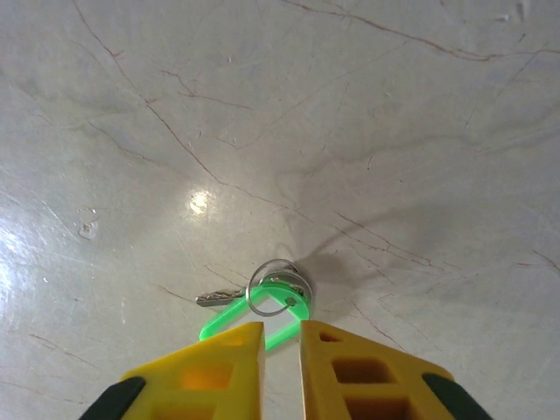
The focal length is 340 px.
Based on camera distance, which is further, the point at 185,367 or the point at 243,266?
the point at 243,266

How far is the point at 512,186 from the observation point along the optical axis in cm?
8.7

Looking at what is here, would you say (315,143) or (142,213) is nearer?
(315,143)

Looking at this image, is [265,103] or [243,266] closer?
[265,103]

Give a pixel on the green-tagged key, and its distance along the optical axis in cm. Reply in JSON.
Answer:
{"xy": [277, 296], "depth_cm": 11.3}

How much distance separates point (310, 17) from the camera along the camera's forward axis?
0.081 metres

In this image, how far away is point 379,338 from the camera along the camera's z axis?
0.114 meters

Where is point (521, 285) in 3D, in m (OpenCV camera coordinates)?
(0.070, 0.021, 0.097)

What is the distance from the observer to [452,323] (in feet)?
0.349

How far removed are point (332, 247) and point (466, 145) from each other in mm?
45

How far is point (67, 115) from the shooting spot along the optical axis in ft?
0.342

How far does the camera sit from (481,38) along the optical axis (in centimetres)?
7.6

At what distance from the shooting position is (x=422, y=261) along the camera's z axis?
0.328 ft

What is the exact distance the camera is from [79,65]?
9.7 cm

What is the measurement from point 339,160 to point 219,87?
0.124ft

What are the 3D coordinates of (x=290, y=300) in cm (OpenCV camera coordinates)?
(0.5, 2.9, 11.2)

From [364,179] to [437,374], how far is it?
0.050 m

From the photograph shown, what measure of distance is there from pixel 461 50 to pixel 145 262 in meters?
0.113
